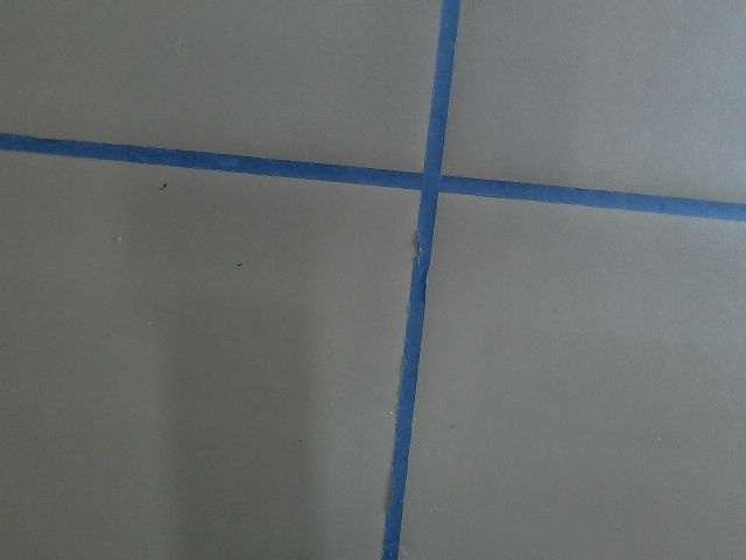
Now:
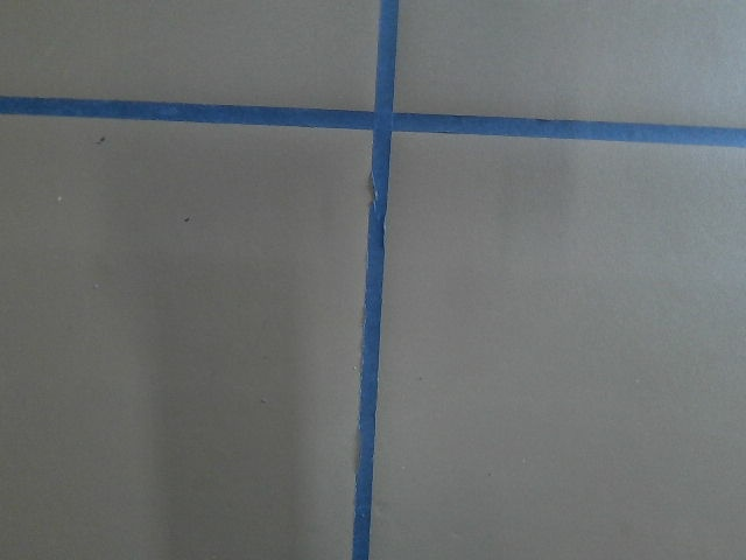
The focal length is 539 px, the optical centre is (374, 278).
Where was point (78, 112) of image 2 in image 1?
[143, 159]
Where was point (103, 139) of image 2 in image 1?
[165, 185]
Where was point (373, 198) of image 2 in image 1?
[417, 254]
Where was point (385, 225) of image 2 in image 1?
[427, 280]
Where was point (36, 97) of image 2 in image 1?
[104, 142]
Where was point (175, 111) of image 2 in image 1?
[235, 163]
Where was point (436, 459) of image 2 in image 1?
[463, 503]
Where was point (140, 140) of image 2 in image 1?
[200, 188]
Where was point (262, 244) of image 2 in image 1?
[310, 291]
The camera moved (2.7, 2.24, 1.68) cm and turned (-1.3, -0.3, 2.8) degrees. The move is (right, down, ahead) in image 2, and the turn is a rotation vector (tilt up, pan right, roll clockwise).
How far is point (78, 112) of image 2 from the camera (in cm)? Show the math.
Same point in image 1: (143, 159)
Lens distortion: small
Without the rotation = (143, 159) rotated by (1.3, 0.3, -2.8) degrees = (139, 158)
Disparity in x = 139 − 78 = 61 px
Pixels from centre = 139 − 374 = -235 px
Depth = (focal length × move right − pixels from centre × move ahead) ÷ disparity = (539 × 2.7 − (-235) × 1.68) ÷ 61 = (1455.3 − (-394.8)) ÷ 61 = 1850.1 ÷ 61 = 30.3 cm
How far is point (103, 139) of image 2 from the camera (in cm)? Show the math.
Same point in image 1: (165, 185)
Lens distortion: small
Without the rotation = (165, 185) rotated by (1.3, 0.3, -2.8) degrees = (163, 183)
Disparity in x = 163 − 103 = 60 px
Pixels from centre = 163 − 374 = -211 px
Depth = (focal length × move right − pixels from centre × move ahead) ÷ disparity = (539 × 2.7 − (-211) × 1.68) ÷ 60 = (1455.3 − (-354.48)) ÷ 60 = 1809.78 ÷ 60 = 30.2 cm
